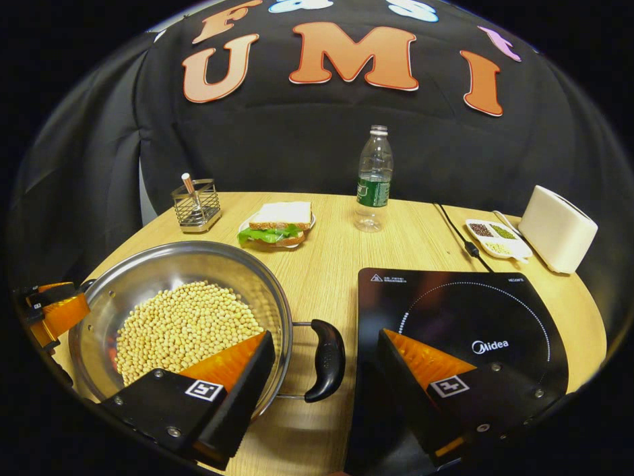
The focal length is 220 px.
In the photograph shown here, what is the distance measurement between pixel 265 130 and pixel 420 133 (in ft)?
1.544

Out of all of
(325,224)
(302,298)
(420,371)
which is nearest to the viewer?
(420,371)

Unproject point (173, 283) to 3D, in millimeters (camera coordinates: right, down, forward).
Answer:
(-203, 71, 249)

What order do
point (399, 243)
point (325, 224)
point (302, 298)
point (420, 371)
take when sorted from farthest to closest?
point (325, 224), point (399, 243), point (302, 298), point (420, 371)

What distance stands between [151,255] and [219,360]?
0.745 ft

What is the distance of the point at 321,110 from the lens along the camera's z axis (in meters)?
0.525

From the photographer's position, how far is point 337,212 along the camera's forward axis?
20.85 inches

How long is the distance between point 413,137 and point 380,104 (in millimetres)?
150

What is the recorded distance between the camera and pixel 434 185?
0.614 metres

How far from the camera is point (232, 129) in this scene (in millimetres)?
586

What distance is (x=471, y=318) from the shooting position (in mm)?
177

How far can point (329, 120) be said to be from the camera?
0.541m

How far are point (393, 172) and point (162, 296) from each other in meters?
0.675

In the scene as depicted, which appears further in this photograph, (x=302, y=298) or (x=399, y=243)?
(x=399, y=243)

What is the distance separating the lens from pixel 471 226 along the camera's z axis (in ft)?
1.426

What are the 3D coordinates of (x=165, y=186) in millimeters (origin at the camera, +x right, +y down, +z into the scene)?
(-612, -240, 691)

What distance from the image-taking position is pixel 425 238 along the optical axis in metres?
0.424

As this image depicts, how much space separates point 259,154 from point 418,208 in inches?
20.64

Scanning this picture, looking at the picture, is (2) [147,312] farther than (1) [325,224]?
No

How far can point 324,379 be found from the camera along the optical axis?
0.116 metres

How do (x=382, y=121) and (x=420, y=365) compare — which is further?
(x=382, y=121)

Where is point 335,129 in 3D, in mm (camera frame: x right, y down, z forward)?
(53, -360, 554)

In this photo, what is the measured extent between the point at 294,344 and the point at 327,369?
0.098 metres
